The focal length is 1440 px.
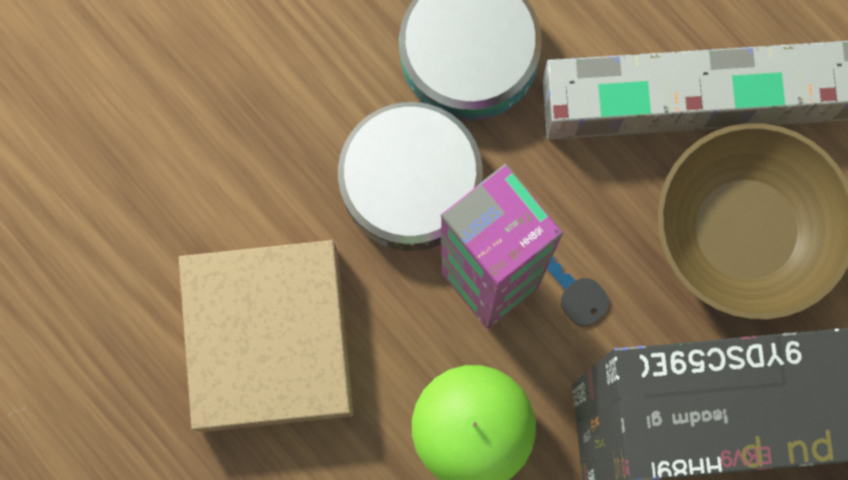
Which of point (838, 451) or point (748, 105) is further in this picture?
point (748, 105)

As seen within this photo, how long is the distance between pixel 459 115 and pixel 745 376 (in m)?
0.293

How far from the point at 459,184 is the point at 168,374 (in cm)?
20.7

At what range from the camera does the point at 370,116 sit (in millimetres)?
848

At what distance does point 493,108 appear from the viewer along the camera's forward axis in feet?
2.808

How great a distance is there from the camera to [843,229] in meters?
0.837

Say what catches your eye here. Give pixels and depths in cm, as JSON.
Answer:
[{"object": "box", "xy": [497, 245], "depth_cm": 67.2}, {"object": "key", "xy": [580, 296], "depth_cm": 85.7}]

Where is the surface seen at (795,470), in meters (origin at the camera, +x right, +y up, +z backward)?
(0.217, -0.135, -0.840)

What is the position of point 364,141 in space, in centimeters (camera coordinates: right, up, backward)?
(-3.5, 5.8, -84.3)

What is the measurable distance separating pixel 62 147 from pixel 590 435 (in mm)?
367

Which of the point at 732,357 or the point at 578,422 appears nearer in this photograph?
the point at 732,357

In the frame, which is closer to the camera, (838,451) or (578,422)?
(838,451)

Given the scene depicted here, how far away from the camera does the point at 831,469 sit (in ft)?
2.757

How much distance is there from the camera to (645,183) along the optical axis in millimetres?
871

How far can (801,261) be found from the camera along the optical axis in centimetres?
85.3

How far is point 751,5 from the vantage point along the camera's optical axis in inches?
35.02

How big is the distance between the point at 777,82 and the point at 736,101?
0.027m

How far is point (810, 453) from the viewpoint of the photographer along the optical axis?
0.628 meters
